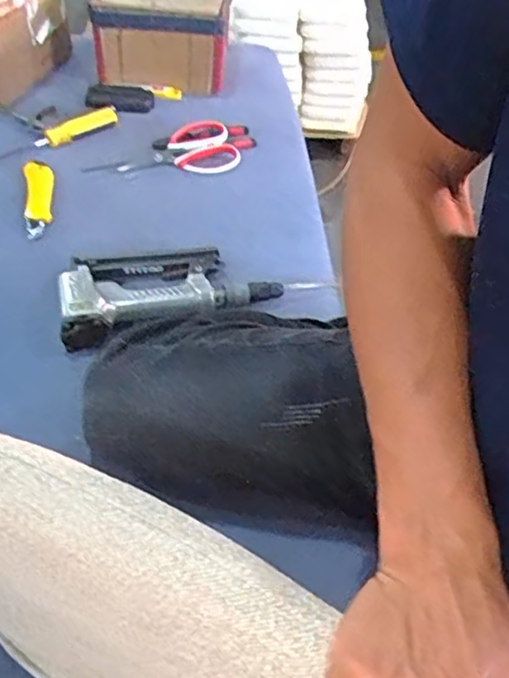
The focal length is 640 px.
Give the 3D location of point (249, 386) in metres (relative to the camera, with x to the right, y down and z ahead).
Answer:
(-0.004, 0.038, 0.512)

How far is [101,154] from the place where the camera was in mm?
937

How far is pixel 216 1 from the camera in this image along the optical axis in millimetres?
1056

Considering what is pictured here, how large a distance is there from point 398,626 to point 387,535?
0.044 metres

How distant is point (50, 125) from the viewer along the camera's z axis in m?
0.963

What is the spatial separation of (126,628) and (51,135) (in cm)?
77.1

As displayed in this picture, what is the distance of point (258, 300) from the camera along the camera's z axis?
74.7 centimetres

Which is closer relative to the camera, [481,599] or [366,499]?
[481,599]

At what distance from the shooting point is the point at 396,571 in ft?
1.018

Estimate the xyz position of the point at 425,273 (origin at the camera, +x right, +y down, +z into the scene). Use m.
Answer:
(0.090, -0.034, 0.344)

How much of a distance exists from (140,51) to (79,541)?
895 millimetres

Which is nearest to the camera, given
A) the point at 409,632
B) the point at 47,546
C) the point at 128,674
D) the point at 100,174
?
the point at 409,632

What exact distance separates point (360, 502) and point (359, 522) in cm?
1.8

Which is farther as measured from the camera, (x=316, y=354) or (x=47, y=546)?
(x=316, y=354)

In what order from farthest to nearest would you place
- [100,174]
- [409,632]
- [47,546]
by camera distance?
1. [100,174]
2. [47,546]
3. [409,632]

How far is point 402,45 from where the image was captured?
33.0 cm

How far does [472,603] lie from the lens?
0.963 feet

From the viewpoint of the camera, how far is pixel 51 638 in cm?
39.6

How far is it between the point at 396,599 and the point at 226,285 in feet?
1.613

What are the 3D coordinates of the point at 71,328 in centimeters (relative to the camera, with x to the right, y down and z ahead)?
(-19.0, -1.1, 65.7)

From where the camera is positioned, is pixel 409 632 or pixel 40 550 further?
pixel 40 550

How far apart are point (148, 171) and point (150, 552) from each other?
0.715 metres

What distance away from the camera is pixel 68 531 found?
13.06 inches
